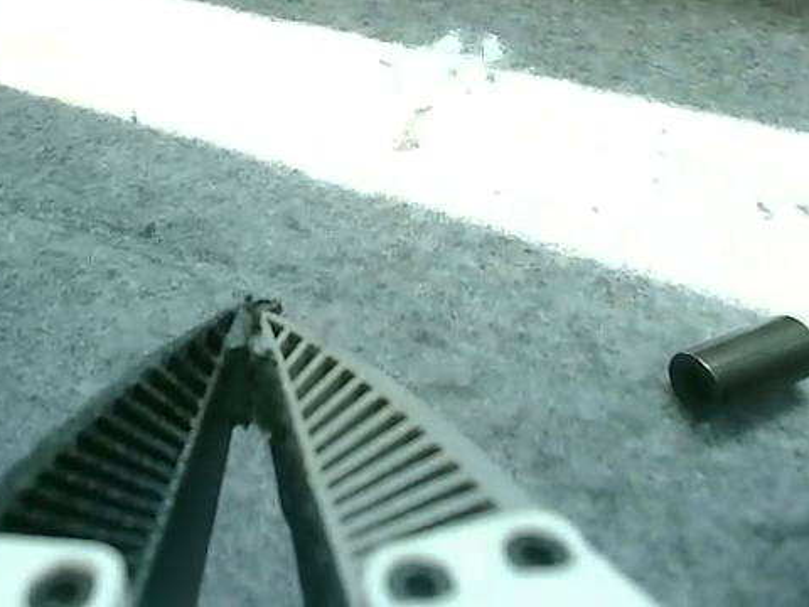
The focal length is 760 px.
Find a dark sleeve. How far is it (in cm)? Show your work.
Pixel: (749, 363)
Opposite edges: (733, 332), (754, 392)
Span in the image = √((754 − 733)² + (392 − 332)²) = 64 px
Physical span ≈ 1.6 cm
Depth = focal length × physical span ÷ span in the image = 760 × 1.6 ÷ 64 = 19.0 cm
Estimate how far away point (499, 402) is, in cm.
20.7
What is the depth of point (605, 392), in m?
0.210
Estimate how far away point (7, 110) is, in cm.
28.6
